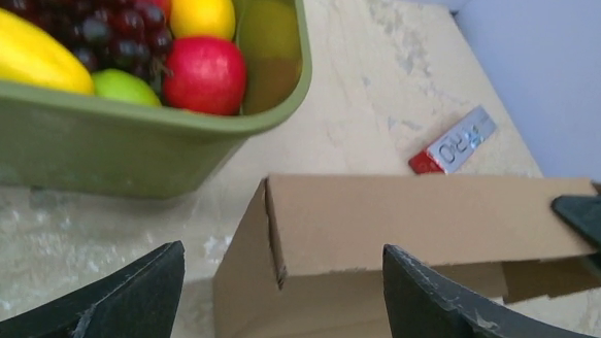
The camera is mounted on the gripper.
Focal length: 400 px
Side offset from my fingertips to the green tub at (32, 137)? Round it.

0.14 m left.

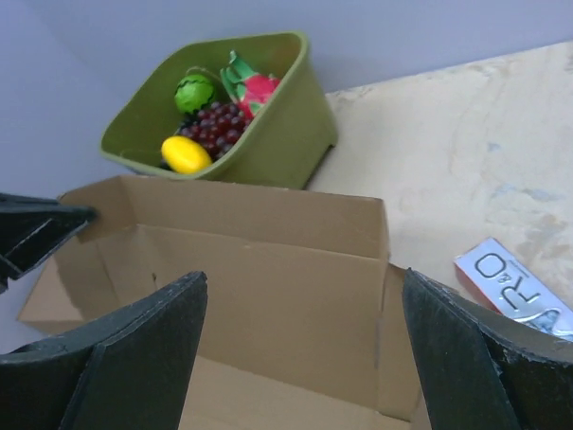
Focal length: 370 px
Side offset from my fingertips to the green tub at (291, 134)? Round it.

0.02 m left.

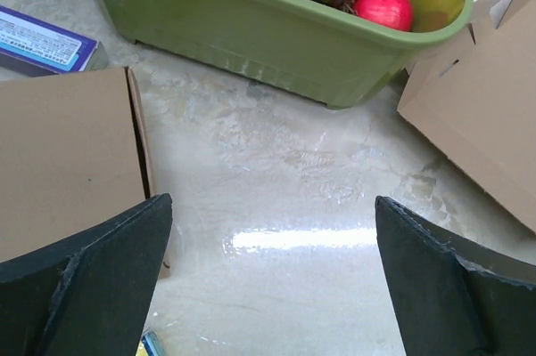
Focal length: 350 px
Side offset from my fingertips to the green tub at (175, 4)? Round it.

0.09 m left.

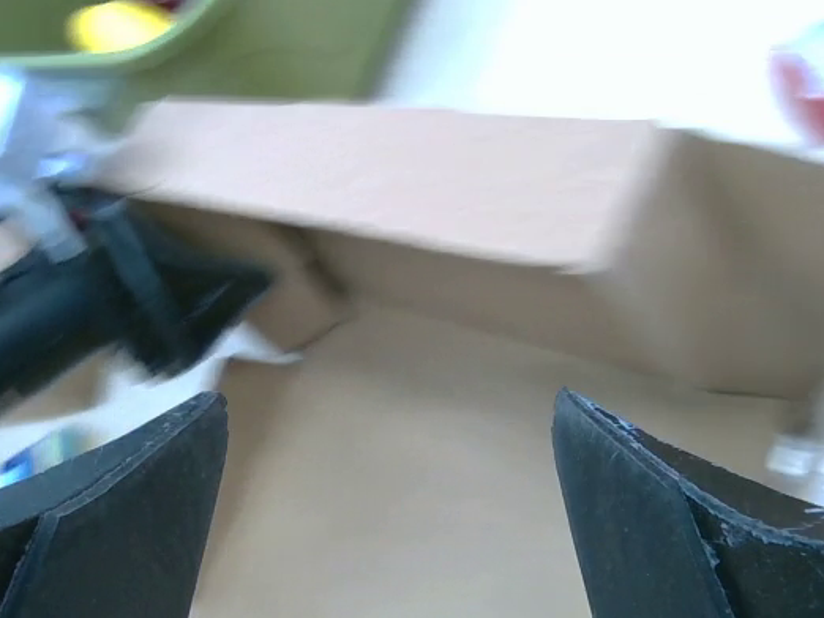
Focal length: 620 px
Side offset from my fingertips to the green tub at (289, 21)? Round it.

0.06 m left.

